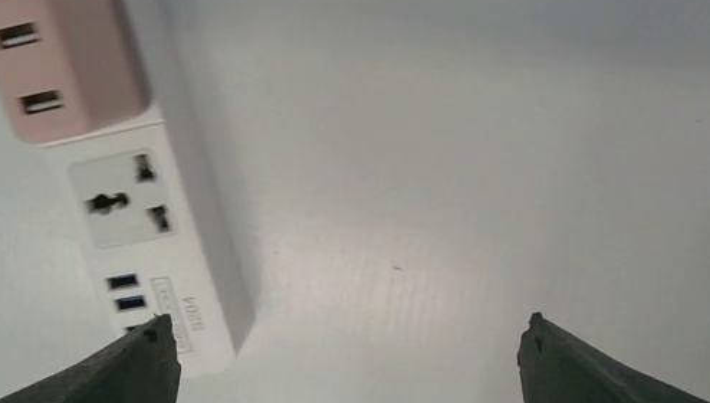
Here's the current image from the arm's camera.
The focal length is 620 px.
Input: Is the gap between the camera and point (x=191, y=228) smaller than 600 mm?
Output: Yes
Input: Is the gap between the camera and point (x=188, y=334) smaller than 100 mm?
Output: No
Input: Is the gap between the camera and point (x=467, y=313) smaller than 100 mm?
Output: No
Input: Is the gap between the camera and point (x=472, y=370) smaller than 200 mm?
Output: No
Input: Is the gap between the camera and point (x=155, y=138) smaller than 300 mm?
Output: Yes
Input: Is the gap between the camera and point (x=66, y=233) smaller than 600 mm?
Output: Yes
